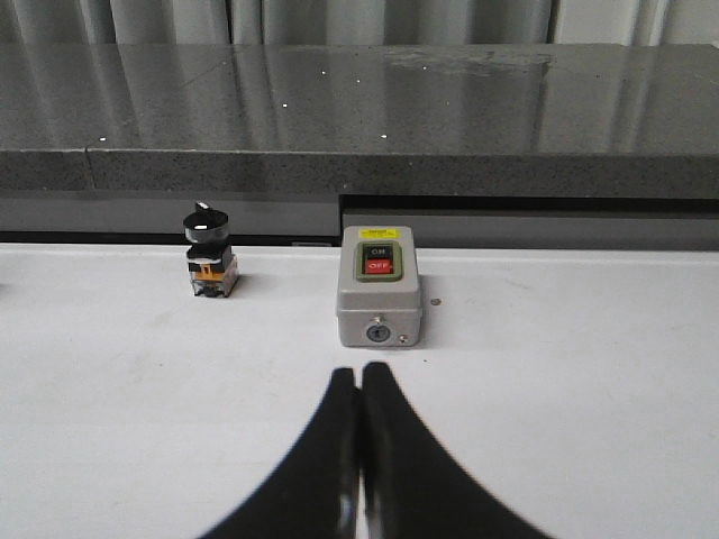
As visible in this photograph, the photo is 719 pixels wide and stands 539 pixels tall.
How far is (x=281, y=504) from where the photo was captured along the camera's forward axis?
67 mm

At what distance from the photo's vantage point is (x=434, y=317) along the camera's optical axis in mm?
426

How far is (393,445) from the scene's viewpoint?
81 mm

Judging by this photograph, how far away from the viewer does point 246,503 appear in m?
0.068

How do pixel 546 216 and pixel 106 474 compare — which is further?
pixel 546 216

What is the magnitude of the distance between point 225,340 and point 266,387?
6.2 cm

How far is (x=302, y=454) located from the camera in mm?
79

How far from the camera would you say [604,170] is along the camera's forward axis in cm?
46.6

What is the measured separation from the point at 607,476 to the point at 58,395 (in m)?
0.330

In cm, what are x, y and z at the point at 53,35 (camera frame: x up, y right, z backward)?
(42.6, -58.3, -107.5)

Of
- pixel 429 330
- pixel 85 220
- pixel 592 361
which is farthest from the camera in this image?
pixel 85 220

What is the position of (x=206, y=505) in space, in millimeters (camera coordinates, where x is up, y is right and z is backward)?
(-128, -77, -286)

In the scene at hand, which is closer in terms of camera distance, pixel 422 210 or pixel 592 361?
pixel 592 361

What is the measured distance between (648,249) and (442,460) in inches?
20.08

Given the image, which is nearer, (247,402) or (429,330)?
(247,402)

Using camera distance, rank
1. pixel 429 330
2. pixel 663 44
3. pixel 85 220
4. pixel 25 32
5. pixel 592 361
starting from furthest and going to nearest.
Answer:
pixel 25 32
pixel 663 44
pixel 85 220
pixel 429 330
pixel 592 361

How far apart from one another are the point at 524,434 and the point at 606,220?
0.853ft

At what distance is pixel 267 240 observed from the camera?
53.9 centimetres

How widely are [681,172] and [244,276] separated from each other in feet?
1.242

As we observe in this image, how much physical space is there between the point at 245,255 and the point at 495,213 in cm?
23.5

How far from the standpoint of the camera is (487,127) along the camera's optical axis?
54.1 cm

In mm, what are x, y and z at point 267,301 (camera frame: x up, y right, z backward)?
(-37, -71, -448)

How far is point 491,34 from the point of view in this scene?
1038 millimetres
